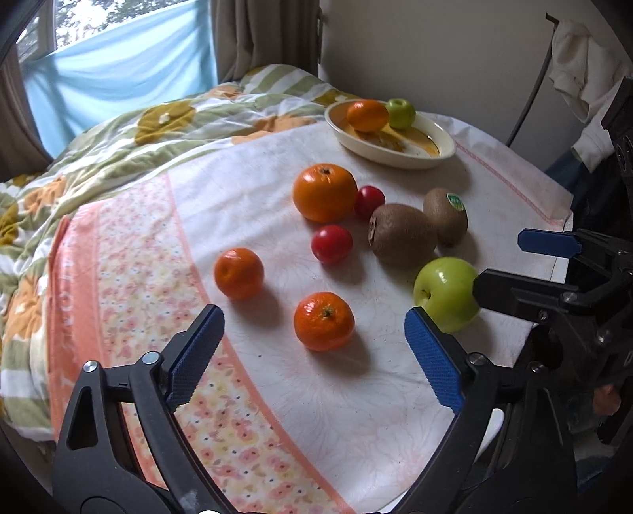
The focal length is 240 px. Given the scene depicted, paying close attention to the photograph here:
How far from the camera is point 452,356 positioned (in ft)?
0.225

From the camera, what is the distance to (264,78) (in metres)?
0.937

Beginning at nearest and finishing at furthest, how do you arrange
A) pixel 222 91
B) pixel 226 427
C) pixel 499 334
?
pixel 226 427, pixel 499 334, pixel 222 91

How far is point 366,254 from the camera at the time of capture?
20.5 centimetres

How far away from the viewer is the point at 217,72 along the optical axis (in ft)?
3.273

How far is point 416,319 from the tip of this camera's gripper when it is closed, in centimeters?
5.6

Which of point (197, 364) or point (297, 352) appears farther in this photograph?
point (297, 352)

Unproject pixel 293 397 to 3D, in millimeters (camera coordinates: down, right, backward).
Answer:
(98, -14, -131)

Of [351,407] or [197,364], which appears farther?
[351,407]

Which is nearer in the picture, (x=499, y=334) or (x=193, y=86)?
(x=499, y=334)

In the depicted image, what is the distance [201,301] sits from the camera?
0.168 metres

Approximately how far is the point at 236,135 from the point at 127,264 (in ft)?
2.021

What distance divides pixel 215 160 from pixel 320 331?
0.831ft

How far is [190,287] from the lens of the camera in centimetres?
17.4

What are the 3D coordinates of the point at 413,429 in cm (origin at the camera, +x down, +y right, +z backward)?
(12.3, 6.4, -11.5)

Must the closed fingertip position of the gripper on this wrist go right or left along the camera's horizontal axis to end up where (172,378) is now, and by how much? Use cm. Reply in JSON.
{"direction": "left", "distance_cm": 4.7}

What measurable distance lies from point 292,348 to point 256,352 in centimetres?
2.5

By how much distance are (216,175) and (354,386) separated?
10.14 inches

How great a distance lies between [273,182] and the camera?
0.258 m

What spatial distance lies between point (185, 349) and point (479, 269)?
24.5 cm

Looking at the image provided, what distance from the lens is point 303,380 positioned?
0.456 ft

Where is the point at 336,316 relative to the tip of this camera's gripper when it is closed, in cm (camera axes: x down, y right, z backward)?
(1.0, 1.2, -0.9)

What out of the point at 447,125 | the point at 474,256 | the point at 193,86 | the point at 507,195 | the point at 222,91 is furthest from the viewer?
the point at 193,86

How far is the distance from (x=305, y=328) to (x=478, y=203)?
0.898ft

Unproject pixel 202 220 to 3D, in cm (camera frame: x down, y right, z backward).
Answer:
(-2.1, -10.9, -21.8)

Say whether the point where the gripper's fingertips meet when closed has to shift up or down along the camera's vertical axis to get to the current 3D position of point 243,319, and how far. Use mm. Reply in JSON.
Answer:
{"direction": "down", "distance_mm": 20}

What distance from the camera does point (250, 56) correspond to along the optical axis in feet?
2.981
